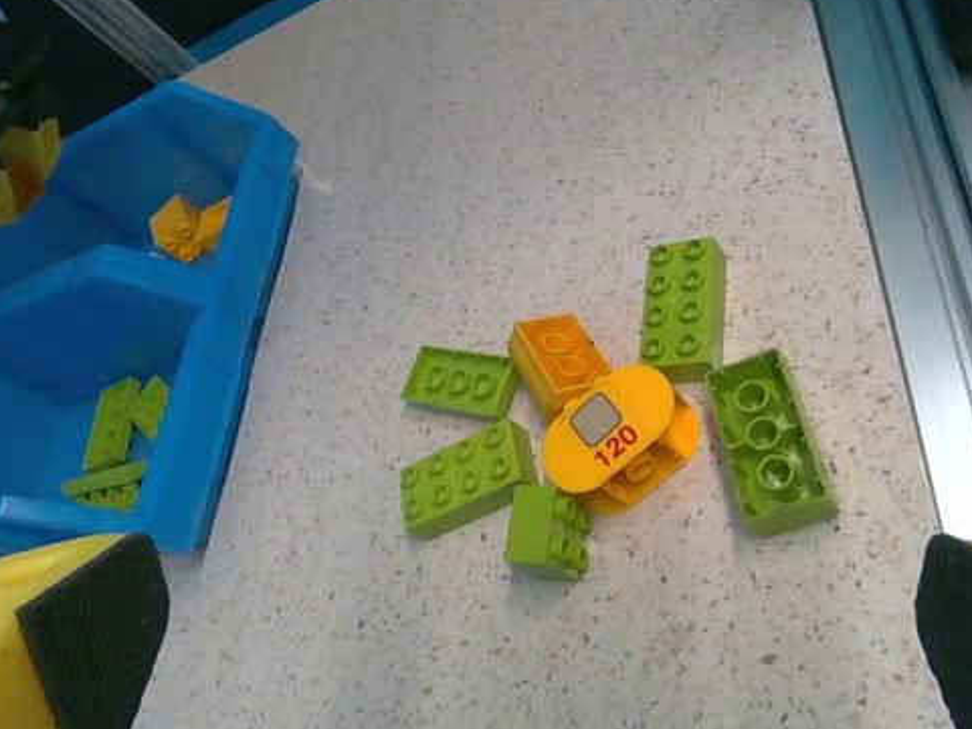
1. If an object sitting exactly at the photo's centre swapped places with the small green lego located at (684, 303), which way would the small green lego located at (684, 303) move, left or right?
Left
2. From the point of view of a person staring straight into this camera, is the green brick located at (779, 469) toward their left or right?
Left
